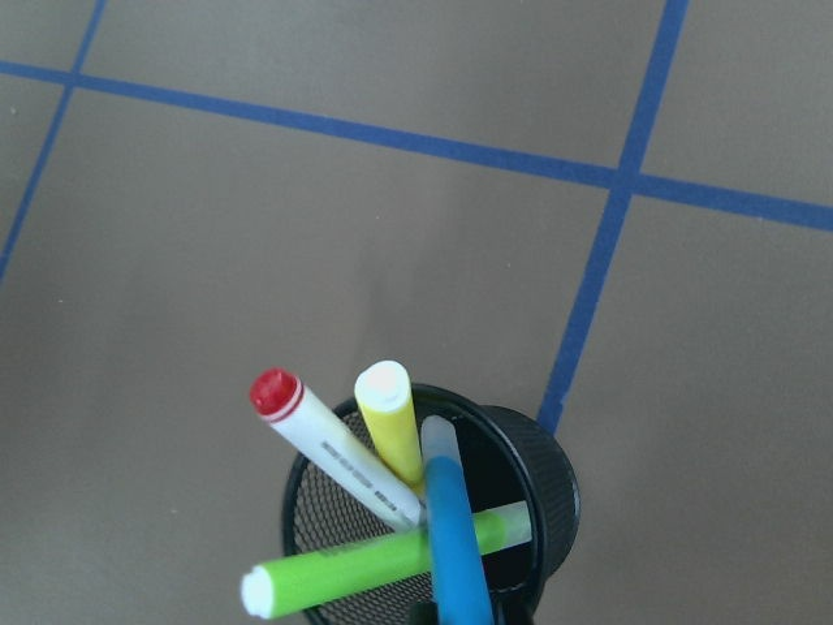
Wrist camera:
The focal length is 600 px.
**Question:** Width of the yellow pen please. [centimeters] Answer in JSON.
**Answer:** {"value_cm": 1.4}

**Question:** Estimate the camera's range to the yellow pen. [centimeters] Answer in JSON.
**Answer:** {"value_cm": 17.5}

